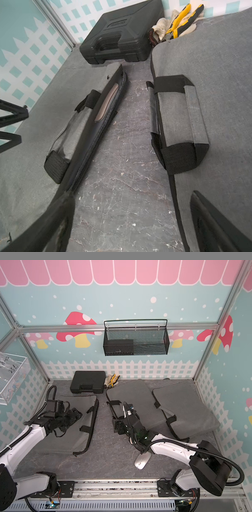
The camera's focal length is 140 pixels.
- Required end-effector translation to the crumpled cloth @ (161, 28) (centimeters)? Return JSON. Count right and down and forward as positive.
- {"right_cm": 7, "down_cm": -13, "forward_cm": 39}
